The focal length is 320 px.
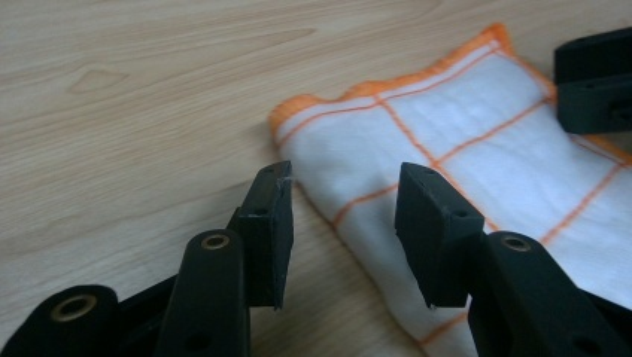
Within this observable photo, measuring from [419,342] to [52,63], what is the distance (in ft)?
0.547

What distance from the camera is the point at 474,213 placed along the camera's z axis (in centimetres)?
6.9

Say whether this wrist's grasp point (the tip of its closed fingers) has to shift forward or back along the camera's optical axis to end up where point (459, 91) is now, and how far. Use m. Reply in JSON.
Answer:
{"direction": "forward", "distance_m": 0.037}

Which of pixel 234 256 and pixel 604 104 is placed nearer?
pixel 234 256

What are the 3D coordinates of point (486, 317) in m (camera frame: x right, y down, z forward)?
(0.034, 0.027, 0.063)

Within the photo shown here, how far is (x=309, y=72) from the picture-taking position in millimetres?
150

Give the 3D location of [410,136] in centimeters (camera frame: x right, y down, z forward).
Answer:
(3.8, -1.7, 12.9)

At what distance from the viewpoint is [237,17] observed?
160 mm

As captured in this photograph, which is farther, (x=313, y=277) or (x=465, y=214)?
(x=313, y=277)

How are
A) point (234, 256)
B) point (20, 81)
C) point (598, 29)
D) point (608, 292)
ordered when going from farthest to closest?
1. point (598, 29)
2. point (20, 81)
3. point (608, 292)
4. point (234, 256)

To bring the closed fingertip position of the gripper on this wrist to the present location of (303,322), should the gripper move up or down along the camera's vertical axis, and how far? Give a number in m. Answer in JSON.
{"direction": "down", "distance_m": 0.037}

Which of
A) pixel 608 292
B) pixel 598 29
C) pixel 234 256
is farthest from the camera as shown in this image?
pixel 598 29

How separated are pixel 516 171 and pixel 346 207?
0.243 feet

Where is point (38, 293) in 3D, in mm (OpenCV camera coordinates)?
(-75, 32, 87)

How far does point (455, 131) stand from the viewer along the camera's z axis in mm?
136

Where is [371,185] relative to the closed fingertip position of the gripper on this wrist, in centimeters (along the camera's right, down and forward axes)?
(0.9, -0.4, 0.0)

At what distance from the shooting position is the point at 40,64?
0.124 meters

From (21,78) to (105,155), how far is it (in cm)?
4.8

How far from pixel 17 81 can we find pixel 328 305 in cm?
13.9

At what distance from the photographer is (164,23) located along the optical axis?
5.84 inches

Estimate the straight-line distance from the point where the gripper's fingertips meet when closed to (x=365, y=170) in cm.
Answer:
1.2

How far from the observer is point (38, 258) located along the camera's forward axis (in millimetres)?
91

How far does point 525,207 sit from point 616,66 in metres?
0.098

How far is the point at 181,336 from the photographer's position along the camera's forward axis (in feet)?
0.153

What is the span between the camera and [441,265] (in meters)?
0.071

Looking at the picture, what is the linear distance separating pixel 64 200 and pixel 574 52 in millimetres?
226

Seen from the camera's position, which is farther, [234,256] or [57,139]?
[57,139]
